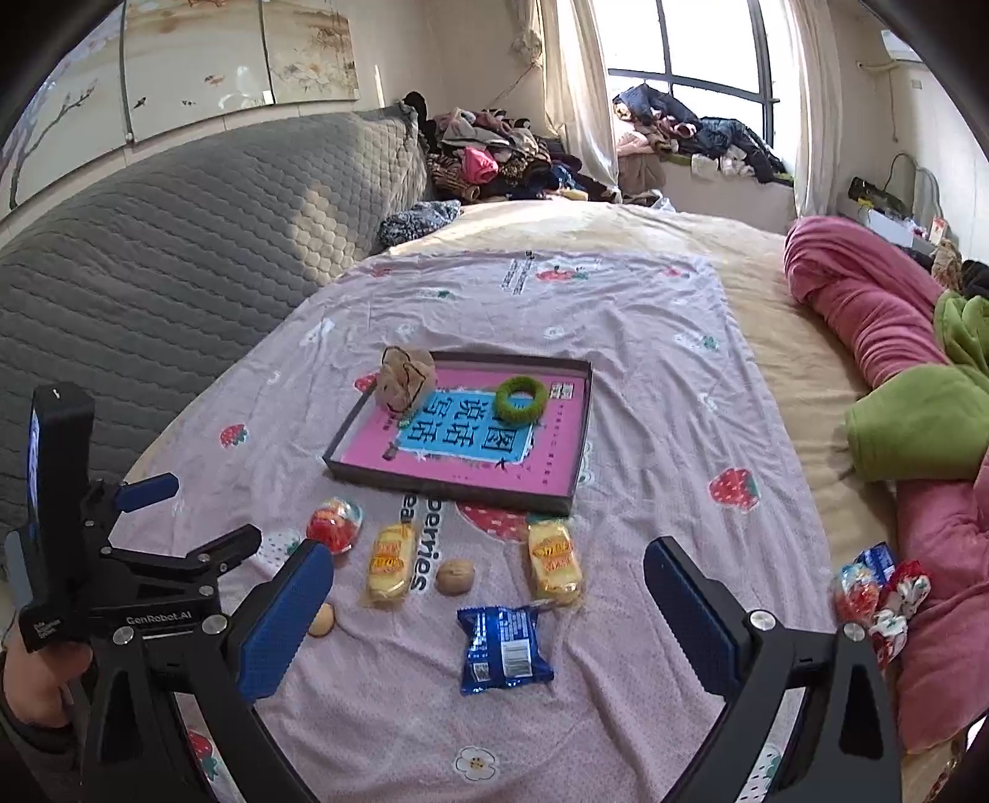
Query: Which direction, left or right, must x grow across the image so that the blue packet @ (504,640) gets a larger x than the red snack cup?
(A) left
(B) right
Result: (B)
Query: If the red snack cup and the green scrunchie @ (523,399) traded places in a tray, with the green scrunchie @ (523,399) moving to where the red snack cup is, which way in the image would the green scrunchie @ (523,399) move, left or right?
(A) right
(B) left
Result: (B)
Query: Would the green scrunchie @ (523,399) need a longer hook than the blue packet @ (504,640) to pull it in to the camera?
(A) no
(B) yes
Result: (B)
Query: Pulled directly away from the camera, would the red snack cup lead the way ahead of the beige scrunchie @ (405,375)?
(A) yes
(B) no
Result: (B)
